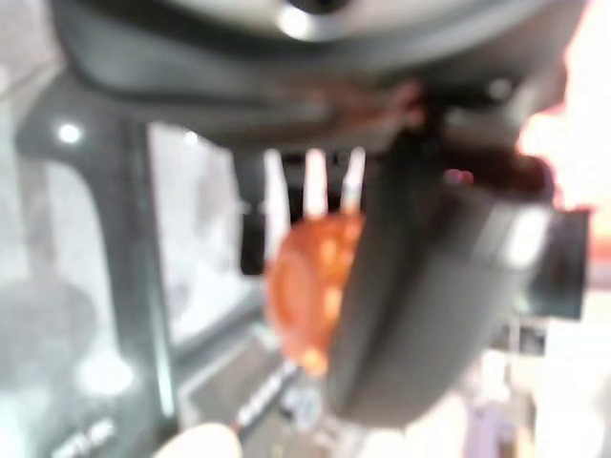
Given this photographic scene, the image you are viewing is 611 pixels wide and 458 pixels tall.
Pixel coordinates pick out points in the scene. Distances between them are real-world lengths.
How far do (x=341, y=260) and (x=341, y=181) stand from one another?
42 millimetres

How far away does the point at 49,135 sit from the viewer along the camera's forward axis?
0.856ft

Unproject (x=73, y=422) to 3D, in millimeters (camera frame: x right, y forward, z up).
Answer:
(-235, 273, -174)

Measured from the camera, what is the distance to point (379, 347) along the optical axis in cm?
6.6

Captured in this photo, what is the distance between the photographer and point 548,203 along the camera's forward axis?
0.045 m

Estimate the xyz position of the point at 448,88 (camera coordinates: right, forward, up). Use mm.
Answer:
(21, 47, 25)

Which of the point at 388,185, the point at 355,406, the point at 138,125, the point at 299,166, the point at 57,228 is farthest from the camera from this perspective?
the point at 138,125

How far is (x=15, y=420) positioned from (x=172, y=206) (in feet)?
0.815

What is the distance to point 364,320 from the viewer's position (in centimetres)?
6.7

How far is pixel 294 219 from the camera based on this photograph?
0.504ft

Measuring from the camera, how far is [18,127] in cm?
24.1

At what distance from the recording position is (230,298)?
0.457m

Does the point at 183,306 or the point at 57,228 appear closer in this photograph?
the point at 57,228

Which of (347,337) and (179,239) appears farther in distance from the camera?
(179,239)

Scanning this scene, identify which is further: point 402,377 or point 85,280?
point 85,280

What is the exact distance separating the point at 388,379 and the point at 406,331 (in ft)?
0.058

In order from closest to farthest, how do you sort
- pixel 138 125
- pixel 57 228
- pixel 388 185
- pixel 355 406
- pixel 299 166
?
pixel 388 185
pixel 355 406
pixel 299 166
pixel 57 228
pixel 138 125

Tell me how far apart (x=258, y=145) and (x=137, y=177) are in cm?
32.2

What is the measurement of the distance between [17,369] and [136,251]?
0.454 ft

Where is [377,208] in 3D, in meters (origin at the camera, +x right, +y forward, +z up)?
(0.012, 0.061, 0.007)

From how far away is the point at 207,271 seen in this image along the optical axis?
0.420 m

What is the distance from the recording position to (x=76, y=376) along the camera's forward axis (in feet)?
0.911
